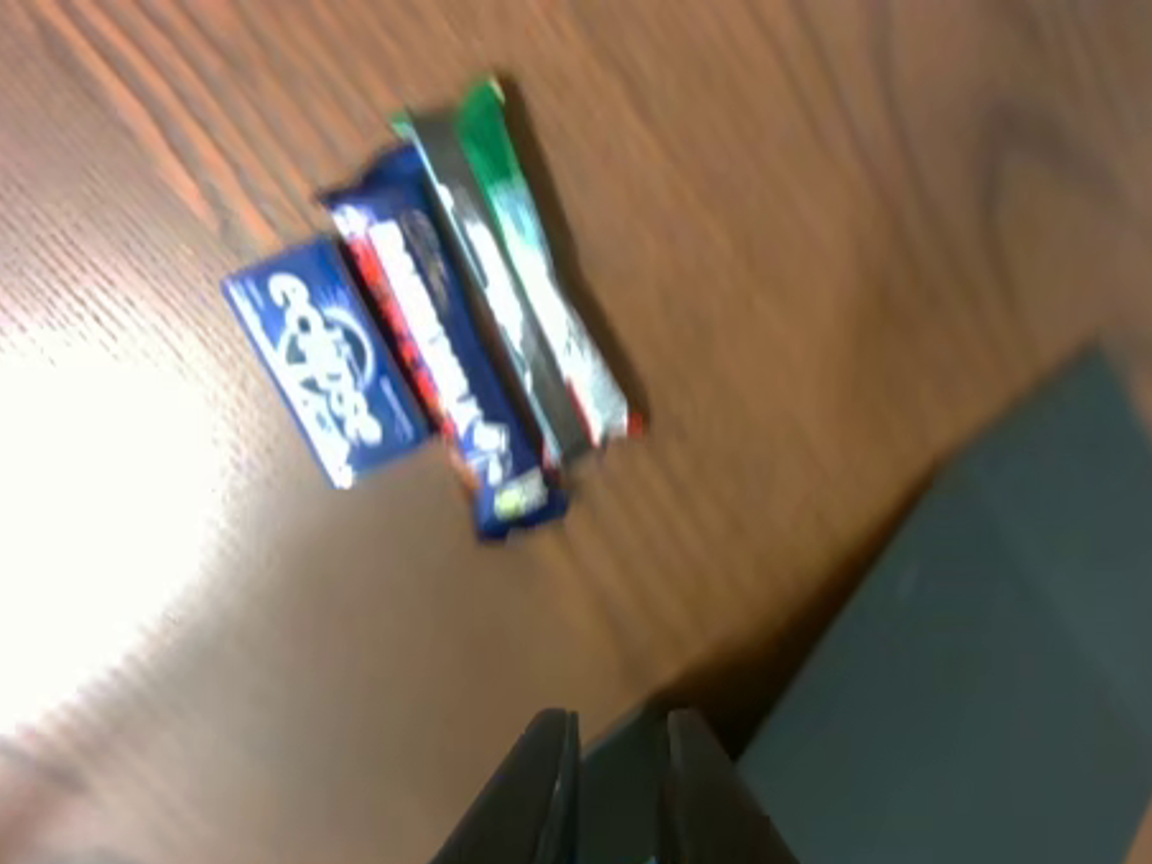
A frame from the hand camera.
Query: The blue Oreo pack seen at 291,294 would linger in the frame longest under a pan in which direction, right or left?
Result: left
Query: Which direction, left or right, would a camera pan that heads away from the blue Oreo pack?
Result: right
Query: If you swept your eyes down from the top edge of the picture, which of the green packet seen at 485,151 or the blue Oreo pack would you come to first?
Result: the green packet
